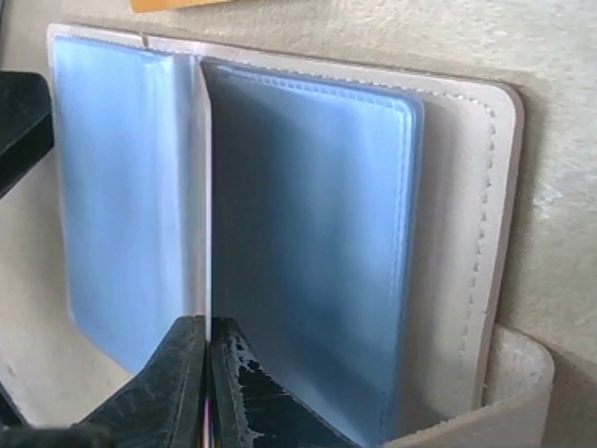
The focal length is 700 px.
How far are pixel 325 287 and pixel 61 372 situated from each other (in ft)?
0.582

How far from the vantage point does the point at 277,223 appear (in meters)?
0.151

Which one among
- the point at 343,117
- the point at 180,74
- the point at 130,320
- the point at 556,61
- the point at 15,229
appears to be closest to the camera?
the point at 556,61

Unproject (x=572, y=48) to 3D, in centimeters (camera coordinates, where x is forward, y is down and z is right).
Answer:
(10.4, -2.5, 3.9)

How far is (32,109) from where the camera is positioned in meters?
0.202

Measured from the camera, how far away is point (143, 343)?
0.199 meters

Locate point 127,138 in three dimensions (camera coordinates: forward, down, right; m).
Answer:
(0.182, -0.023, -0.046)

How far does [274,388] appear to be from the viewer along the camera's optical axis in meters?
0.099

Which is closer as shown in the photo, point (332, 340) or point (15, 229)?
point (332, 340)

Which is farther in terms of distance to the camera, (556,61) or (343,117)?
(343,117)

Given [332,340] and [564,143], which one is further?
[332,340]

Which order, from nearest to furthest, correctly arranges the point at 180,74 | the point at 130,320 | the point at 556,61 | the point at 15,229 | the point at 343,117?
the point at 556,61 → the point at 343,117 → the point at 180,74 → the point at 130,320 → the point at 15,229

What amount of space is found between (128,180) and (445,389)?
10.1 cm

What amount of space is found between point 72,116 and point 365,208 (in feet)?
0.368

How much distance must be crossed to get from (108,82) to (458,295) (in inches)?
4.38

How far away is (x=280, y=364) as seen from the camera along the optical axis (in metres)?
0.159

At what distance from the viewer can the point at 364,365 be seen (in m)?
0.139

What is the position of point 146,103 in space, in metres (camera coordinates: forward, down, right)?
(0.172, -0.030, -0.038)

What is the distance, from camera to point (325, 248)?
0.140 m

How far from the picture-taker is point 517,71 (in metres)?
0.111

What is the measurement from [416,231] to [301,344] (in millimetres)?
41

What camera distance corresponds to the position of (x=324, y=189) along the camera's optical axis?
0.138 metres

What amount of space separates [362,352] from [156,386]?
52 millimetres
